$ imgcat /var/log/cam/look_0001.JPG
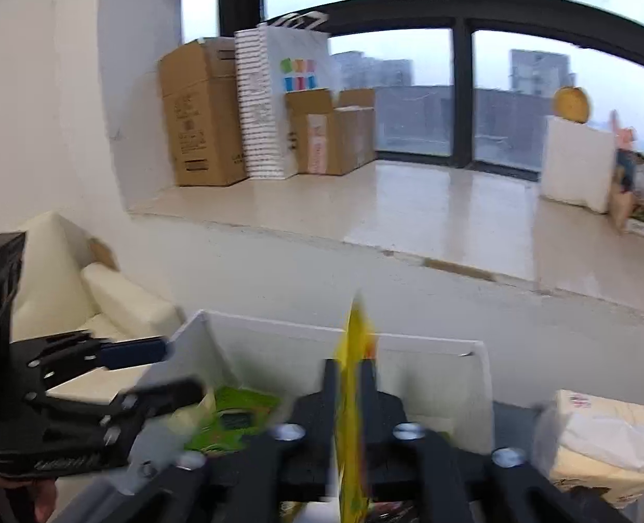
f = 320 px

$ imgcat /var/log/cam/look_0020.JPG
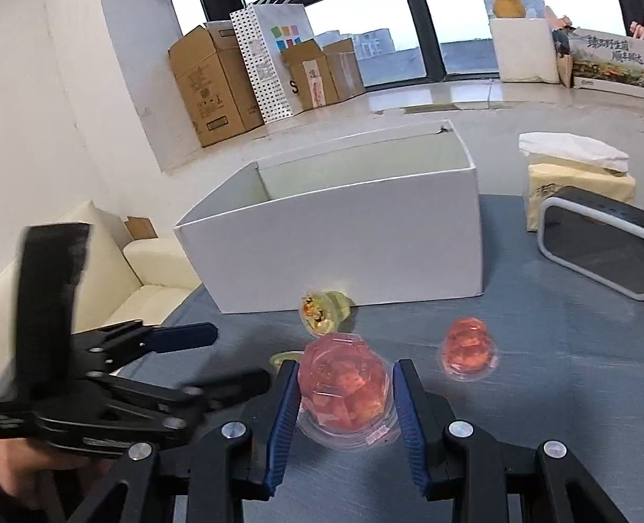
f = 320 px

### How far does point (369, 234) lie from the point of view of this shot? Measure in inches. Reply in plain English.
Point (369, 234) sits about 9.9 inches away.

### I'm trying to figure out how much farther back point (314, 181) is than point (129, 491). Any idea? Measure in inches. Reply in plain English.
Approximately 15.9 inches.

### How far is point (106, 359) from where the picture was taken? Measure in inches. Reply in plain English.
About 6.5 inches.

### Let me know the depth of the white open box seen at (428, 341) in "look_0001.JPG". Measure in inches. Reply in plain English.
It's about 10.2 inches away.

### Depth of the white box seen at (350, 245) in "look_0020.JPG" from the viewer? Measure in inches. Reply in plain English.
I'd say 10.3 inches.

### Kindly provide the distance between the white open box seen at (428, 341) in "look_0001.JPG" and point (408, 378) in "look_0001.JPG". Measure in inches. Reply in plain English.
1.9 inches

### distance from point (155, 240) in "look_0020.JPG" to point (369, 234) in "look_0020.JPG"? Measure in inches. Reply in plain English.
Around 43.4 inches, point to point.

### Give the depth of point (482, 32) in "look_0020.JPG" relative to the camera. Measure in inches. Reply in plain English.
It's about 28.0 inches away.

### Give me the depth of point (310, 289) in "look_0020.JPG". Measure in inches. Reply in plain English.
About 11.9 inches.

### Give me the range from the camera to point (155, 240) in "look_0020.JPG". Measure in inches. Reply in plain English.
Point (155, 240) in "look_0020.JPG" sits about 43.9 inches away.

